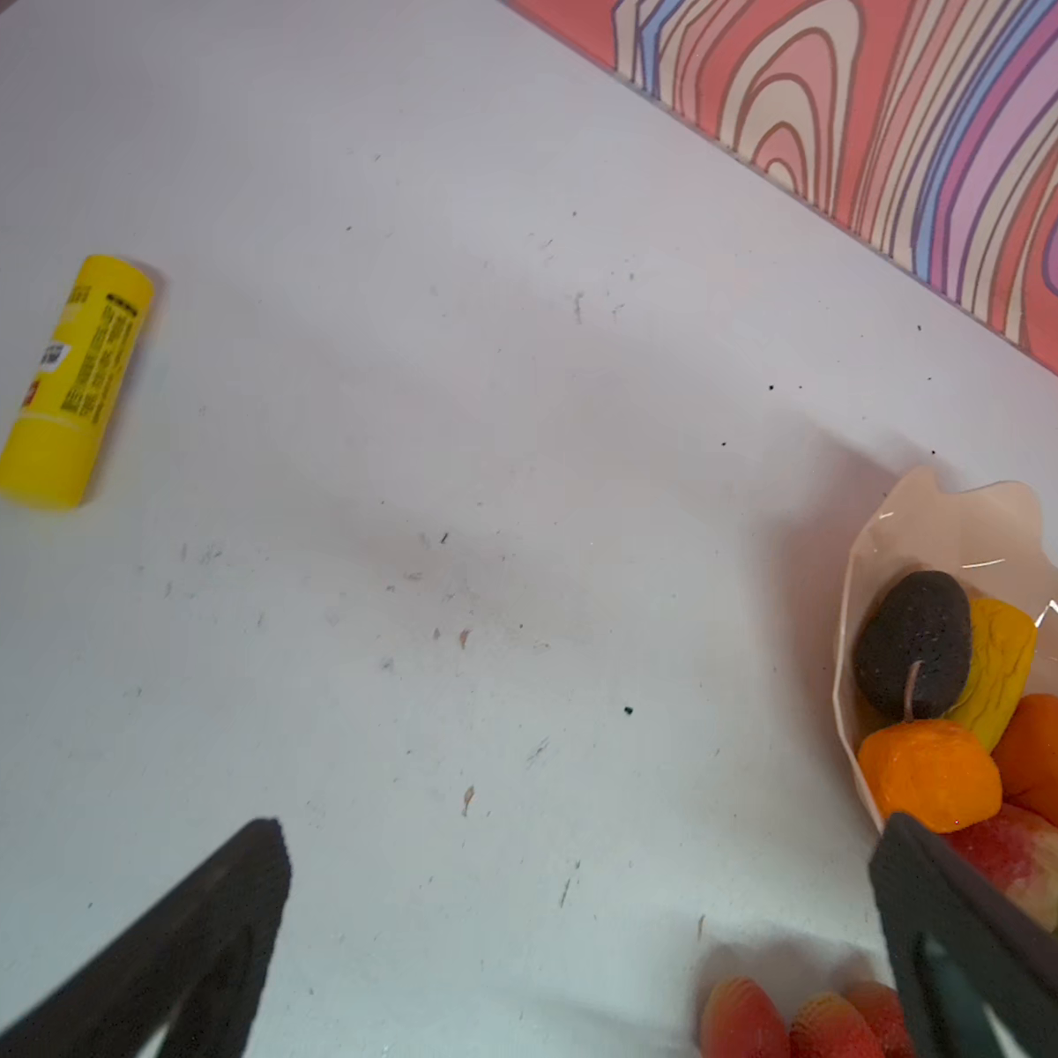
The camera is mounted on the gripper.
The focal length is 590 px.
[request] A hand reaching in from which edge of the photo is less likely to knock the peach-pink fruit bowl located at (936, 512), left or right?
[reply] left
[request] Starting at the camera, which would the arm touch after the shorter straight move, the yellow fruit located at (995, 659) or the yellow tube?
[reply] the yellow tube
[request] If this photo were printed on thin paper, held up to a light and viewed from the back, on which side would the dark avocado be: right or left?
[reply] left
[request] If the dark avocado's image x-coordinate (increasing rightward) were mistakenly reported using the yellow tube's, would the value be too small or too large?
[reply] too small
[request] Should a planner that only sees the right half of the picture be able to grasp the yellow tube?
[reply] no
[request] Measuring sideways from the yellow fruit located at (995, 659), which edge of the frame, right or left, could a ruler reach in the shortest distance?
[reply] right
